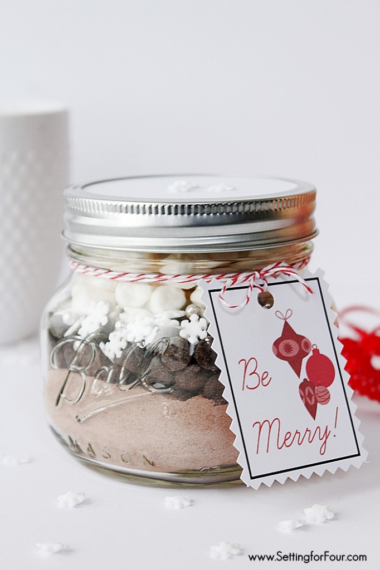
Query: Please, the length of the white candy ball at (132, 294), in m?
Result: about 0.013 meters
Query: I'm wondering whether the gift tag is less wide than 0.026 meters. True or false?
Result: false
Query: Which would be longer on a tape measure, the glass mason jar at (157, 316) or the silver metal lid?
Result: the glass mason jar
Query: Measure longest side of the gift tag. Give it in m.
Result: about 0.068 meters
